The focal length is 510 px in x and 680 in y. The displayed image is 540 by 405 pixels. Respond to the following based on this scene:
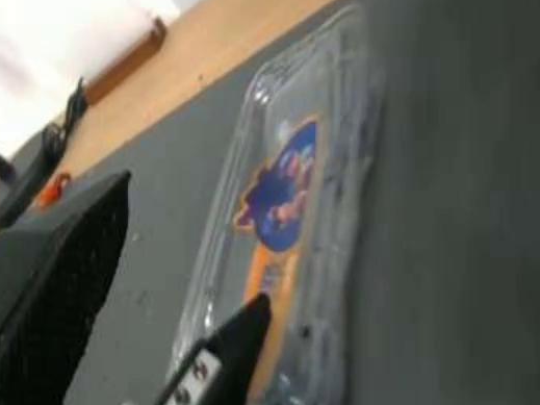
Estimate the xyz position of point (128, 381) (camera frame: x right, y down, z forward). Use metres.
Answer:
(-0.096, 0.091, 0.351)

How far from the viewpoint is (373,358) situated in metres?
0.24

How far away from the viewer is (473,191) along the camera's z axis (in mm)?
248

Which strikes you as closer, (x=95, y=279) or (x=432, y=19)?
(x=95, y=279)

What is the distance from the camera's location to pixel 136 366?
0.35 meters

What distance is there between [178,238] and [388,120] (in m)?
0.18

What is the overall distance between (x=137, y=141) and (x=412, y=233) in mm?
399

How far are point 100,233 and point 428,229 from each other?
7.35 inches

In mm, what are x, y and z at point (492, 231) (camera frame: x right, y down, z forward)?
(103, 10, 229)

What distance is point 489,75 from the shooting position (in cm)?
28.1

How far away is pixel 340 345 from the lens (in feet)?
0.82

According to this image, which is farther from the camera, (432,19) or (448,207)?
(432,19)

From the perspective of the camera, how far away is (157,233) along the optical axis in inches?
17.06

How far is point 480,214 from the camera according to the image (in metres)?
0.24

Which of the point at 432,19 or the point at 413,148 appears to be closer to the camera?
the point at 413,148

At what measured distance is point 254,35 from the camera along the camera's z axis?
535 millimetres

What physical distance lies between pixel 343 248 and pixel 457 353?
8.3 centimetres

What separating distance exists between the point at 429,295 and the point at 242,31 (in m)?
0.38

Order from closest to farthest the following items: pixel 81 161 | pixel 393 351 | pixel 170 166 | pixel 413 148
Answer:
pixel 393 351, pixel 413 148, pixel 170 166, pixel 81 161

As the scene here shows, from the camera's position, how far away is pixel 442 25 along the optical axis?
1.092 feet

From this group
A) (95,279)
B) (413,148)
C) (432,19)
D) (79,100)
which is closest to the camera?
(95,279)

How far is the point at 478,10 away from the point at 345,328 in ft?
0.59

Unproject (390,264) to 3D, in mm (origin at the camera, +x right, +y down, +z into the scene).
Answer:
(62, 24, 257)
